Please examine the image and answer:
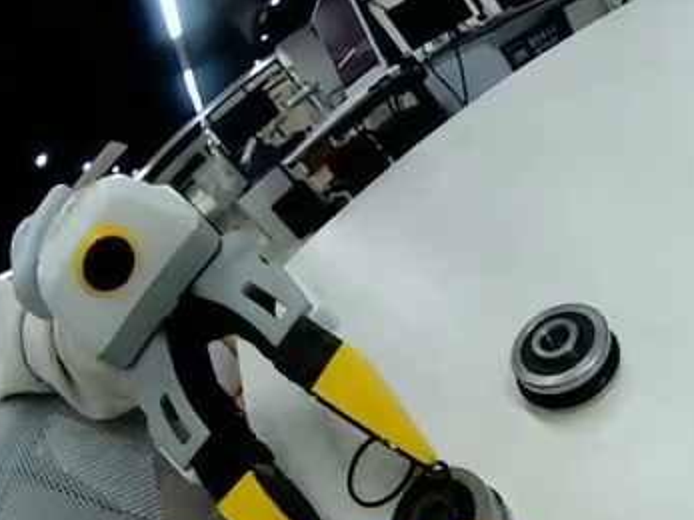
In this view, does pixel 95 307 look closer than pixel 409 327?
Yes

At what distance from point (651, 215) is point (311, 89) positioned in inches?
174.97

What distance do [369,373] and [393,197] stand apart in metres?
0.384

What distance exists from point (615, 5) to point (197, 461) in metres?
2.625

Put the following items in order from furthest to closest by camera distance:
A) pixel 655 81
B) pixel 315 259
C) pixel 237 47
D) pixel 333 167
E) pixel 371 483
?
pixel 237 47, pixel 333 167, pixel 315 259, pixel 655 81, pixel 371 483

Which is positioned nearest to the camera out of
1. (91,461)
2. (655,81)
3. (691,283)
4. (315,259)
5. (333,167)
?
(691,283)

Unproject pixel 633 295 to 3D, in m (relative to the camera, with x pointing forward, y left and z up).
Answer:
(0.153, -0.122, -0.012)

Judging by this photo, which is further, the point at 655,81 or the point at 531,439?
the point at 655,81

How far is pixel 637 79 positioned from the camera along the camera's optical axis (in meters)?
0.323

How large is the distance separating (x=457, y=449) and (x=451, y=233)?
19.2cm

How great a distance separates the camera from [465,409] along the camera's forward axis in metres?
0.175

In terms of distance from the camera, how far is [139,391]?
167mm

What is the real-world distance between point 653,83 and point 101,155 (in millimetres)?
5495

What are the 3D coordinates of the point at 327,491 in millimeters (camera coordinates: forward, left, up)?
(197, 15, -118)

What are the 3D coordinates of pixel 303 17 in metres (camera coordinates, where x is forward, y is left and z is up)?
(4.777, 0.705, 3.102)

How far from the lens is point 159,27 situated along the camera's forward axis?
331.2cm

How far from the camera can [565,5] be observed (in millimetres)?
1762

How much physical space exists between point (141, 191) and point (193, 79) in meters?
5.168

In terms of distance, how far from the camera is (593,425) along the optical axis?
12.3cm

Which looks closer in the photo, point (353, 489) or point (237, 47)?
point (353, 489)

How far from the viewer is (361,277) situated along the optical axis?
376mm

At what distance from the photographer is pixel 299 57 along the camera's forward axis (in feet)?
16.165

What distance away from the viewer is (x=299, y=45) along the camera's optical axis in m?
4.902
